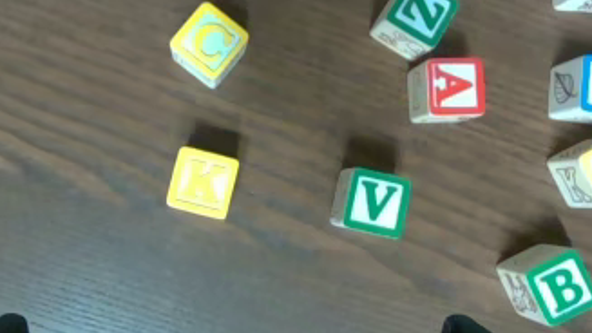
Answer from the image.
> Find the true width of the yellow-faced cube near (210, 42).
about 3.2 cm
